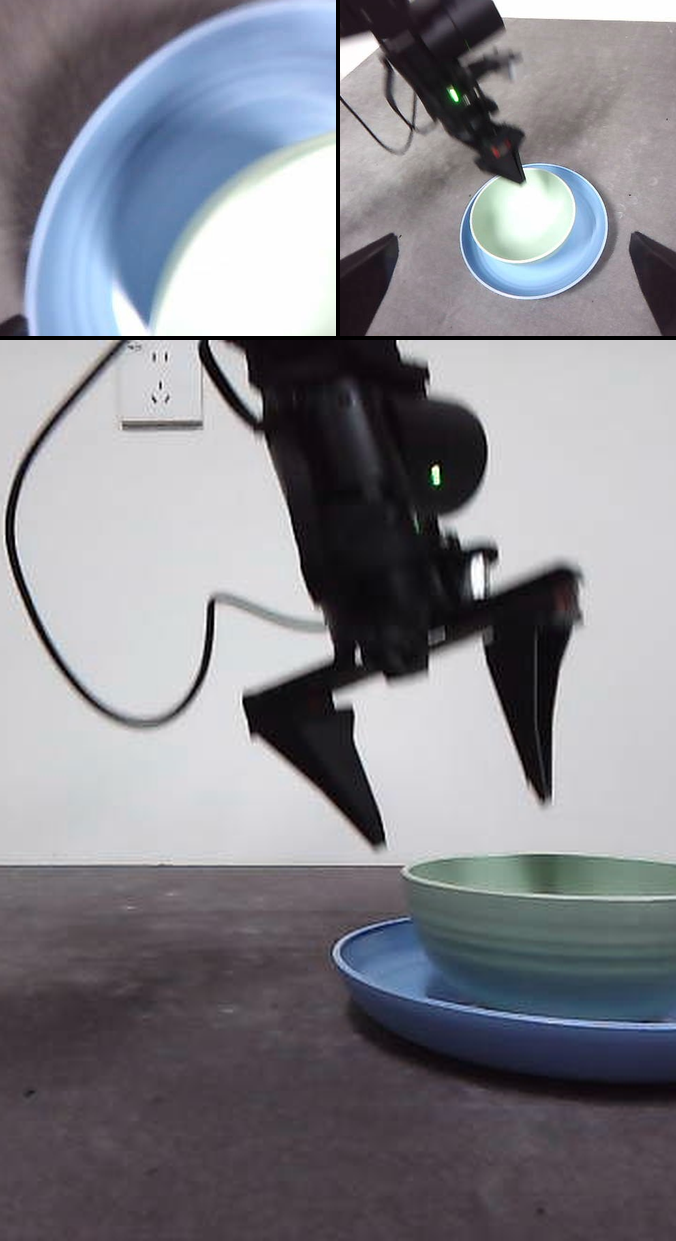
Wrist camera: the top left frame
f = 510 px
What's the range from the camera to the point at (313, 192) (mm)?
about 196 mm
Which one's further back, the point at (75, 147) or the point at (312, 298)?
the point at (312, 298)
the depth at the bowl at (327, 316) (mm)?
about 208 mm
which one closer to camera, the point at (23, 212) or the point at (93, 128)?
the point at (93, 128)
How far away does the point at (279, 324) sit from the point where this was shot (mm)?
about 204 mm
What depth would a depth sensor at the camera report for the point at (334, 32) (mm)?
about 176 mm
